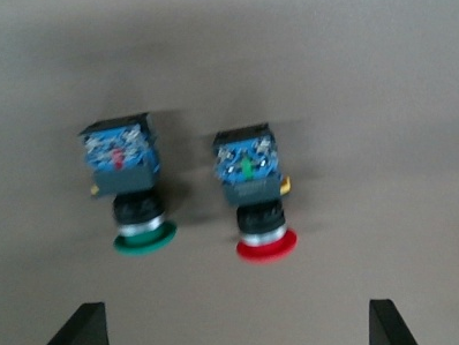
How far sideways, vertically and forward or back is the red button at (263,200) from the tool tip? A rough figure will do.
9mm to the right; 17mm up; 100mm forward.

